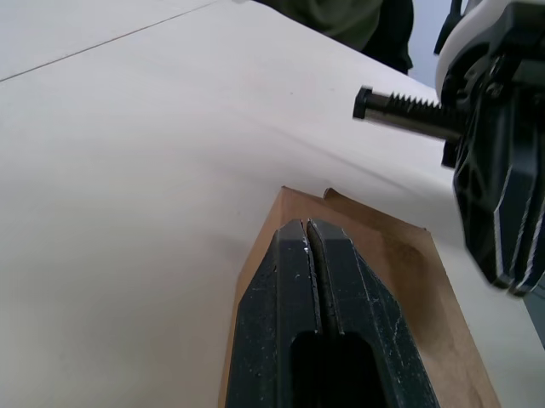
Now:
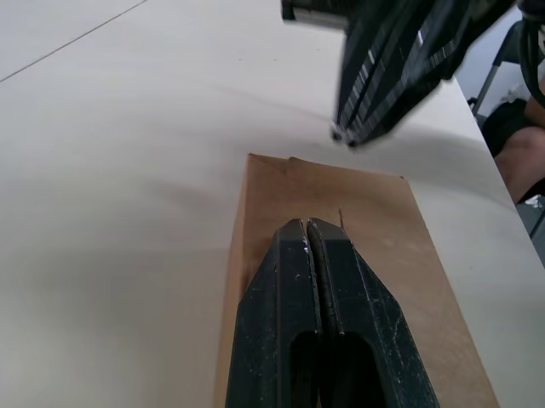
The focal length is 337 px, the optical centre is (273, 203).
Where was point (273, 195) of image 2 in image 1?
hidden
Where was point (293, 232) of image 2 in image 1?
on the gripper
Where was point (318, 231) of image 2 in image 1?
on the gripper
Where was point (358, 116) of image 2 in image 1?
moved
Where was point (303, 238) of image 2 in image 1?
on the gripper
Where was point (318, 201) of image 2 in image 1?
hidden
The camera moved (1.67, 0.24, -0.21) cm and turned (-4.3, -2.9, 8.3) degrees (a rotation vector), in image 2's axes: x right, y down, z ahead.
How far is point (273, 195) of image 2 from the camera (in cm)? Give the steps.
Same point in image 1: hidden, so can't triangulate
Depth by eye ≈ 11.5 cm
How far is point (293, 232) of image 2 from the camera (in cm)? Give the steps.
Same point in image 1: it moves with the camera, so can't triangulate
Depth by eye ≈ 8.2 cm
